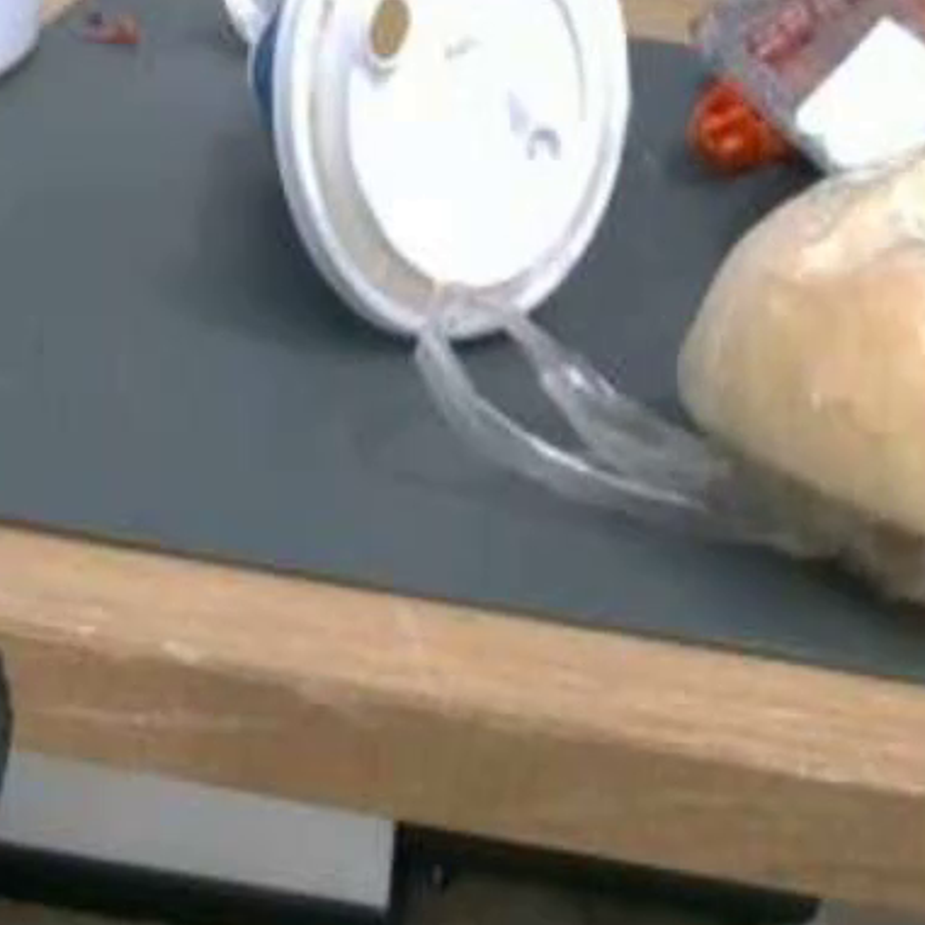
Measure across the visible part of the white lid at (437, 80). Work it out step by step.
Physical size ≈ 8.8 cm
Edge pixels: (274, 113), (624, 43)
Apparent size = sqrt((624 - 274)^2 + (113 - 43)^2) = 357 px
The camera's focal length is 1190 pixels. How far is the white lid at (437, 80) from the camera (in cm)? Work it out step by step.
Distance = focal length * physical size / apparent size = 1190 * 8.8 / 357 = 29.3 cm
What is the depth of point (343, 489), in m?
0.25
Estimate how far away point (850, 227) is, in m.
0.22
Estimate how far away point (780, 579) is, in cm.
23.8
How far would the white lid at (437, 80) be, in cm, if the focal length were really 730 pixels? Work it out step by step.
Distance = focal length * physical size / apparent size = 730 * 8.8 / 357 = 18.0 cm
